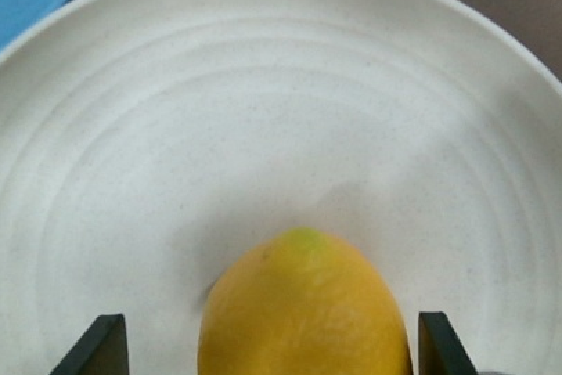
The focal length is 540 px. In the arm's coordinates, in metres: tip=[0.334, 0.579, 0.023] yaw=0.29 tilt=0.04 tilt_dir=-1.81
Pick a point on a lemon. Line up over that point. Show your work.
Lemon: pixel (302, 353)
Going straight down, the gripper lands at: (272, 325)
Error right in the image ~ 0.009 m
Error up in the image ~ 0.010 m (measured parallel to the ground, though from here the point appears below the landing spot)
Image right, in the arm's axes = (cos(yaw), sin(yaw)) = (cos(0.29), sin(0.29)) = (0.958, 0.286)
Image up, in the arm's axes = (-sin(yaw), cos(yaw)) = (-0.286, 0.958)
Move = error right * image right + error up * image up = 0.009 * (0.958, 0.286) + 0.010 * (-0.286, 0.958) = (0.006, 0.012) m
Target = tip + move = (0.334, 0.579) + (0.006, 0.012) = (0.340, 0.591) m
Distance to move = sqrt(0.006**2 + 0.012**2) = 0.013 m
Lined up to begin with (within 0.02 m)? 0.013 < 0.02, so yes
